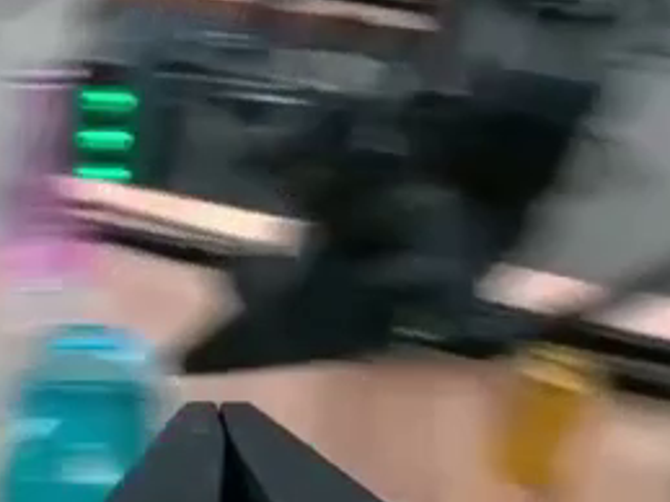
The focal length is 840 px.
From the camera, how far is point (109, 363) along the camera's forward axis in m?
0.32

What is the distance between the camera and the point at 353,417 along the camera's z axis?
2.373 ft

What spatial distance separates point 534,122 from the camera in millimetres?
382

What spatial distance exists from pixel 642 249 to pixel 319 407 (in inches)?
95.51

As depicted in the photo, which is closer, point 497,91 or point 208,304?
point 497,91

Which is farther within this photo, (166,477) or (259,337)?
(259,337)

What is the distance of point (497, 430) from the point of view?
2.332 feet

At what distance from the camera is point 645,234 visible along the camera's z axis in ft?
10.01

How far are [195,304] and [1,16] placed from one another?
147.33 inches

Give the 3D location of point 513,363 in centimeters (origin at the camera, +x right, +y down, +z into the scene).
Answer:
(13.7, 9.1, 71.1)

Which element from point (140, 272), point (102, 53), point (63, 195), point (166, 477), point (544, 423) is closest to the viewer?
point (166, 477)

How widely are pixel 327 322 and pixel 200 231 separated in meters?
0.57

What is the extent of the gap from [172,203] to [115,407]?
66.7 centimetres

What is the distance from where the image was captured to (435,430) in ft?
2.41

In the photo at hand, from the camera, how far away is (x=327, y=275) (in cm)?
36.1

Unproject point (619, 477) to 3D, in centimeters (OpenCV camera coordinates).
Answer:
(22.6, 18.6, 73.8)

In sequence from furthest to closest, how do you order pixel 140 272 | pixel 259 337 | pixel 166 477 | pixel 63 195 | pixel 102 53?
pixel 102 53 > pixel 140 272 > pixel 63 195 > pixel 259 337 > pixel 166 477

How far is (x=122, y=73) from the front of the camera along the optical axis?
2.05 meters

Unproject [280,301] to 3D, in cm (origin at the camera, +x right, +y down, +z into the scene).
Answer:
(-2.4, 2.2, 36.0)

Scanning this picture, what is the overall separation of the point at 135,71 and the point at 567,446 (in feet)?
5.42

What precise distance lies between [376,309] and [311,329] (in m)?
0.03

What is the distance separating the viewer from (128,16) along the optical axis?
1.70 m

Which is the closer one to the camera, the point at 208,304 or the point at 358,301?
the point at 358,301
